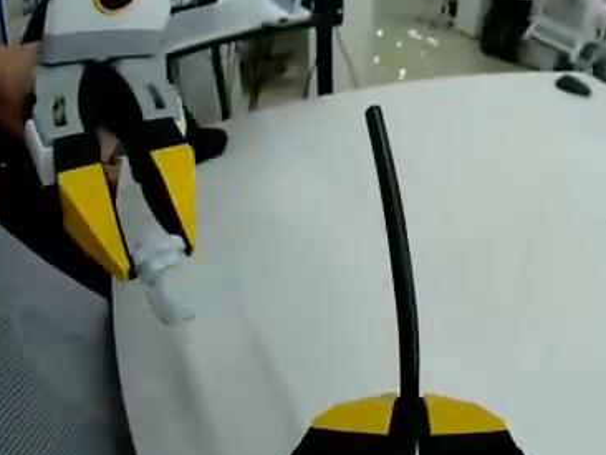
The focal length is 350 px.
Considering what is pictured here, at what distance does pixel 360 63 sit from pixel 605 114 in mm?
1663

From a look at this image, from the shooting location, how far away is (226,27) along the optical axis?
1.547 feet

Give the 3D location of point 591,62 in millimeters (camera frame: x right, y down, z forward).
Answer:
(2210, -1391, 1862)

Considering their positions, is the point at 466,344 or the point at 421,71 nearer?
the point at 466,344

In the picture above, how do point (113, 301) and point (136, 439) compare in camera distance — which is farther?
point (113, 301)

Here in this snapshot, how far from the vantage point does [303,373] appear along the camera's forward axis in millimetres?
253

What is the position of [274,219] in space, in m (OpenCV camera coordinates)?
(-0.031, -0.009, 0.373)

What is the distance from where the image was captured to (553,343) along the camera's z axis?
233 mm

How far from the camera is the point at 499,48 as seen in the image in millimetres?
2820

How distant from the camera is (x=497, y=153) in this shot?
0.431 metres

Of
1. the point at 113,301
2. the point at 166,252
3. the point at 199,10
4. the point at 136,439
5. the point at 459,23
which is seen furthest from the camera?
the point at 459,23

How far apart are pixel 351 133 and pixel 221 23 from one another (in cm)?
29.1

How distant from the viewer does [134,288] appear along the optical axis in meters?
0.323

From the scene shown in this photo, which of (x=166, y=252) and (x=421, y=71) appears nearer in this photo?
(x=166, y=252)

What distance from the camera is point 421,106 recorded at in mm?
532

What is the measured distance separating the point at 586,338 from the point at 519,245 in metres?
0.124

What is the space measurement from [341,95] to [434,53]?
3.056 meters

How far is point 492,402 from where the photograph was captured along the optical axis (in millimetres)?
212

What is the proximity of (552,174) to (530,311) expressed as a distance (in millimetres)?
246

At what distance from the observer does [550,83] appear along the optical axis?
63.4 cm

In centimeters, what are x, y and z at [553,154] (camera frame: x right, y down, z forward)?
(37.3, -11.5, 42.3)

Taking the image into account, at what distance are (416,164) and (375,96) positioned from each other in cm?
20.5

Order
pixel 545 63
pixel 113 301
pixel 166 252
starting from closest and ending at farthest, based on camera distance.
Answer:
pixel 166 252, pixel 113 301, pixel 545 63
